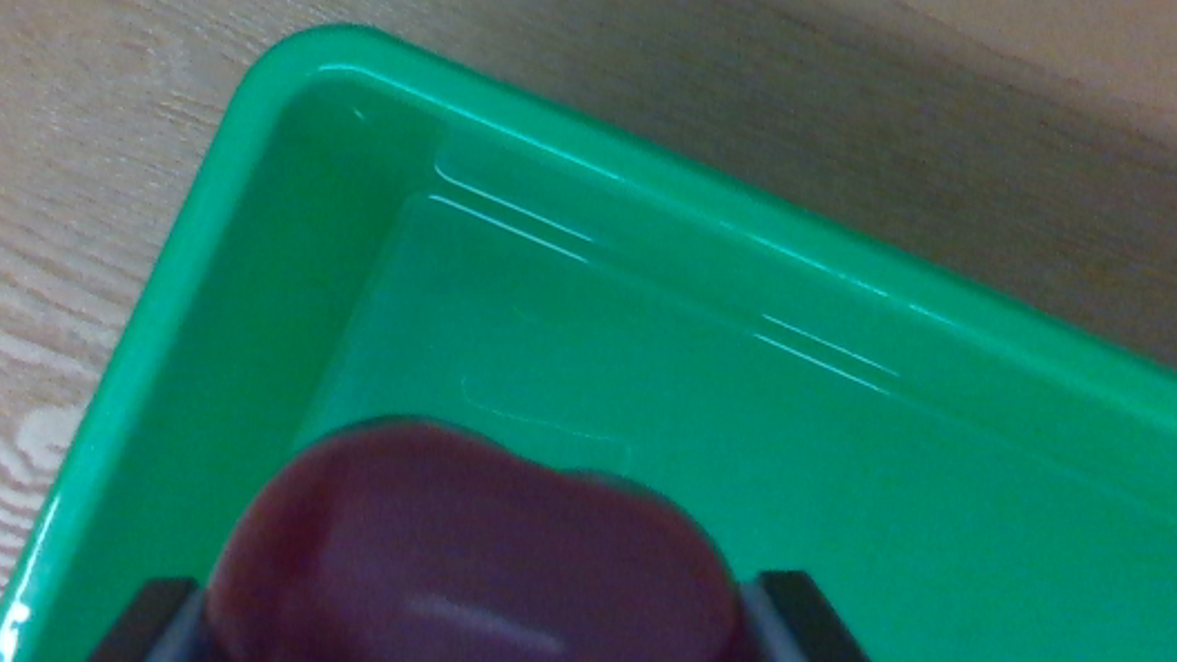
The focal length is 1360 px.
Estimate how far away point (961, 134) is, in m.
0.421
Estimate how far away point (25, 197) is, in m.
0.443
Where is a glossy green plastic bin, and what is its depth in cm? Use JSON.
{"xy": [404, 237], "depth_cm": 42.9}
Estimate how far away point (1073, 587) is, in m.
0.411
